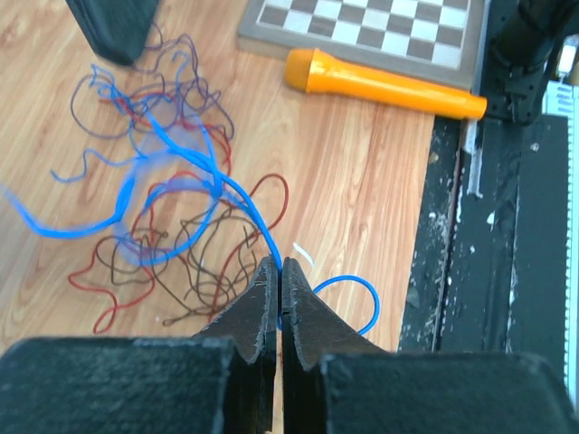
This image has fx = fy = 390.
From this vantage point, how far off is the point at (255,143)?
About 453 mm
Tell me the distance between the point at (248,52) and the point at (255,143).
About 132 mm
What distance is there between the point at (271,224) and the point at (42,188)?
About 261 mm
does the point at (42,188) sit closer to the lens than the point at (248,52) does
Yep
